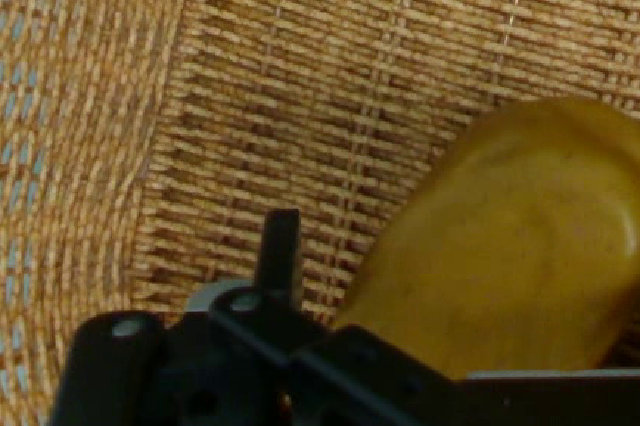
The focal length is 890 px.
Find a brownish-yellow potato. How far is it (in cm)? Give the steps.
Position in the image: (522, 254)
Opposite edges: (427, 177), (624, 326)
Size in pixels = √((624 − 427)² + (326 − 177)²) = 247 px
Real size ≈ 4.6 cm
Distance = focal length × real size / size in pixels = 890 × 4.6 / 247 = 16.6 cm
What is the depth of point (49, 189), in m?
0.229
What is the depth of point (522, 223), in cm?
16.5
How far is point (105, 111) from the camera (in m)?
0.230
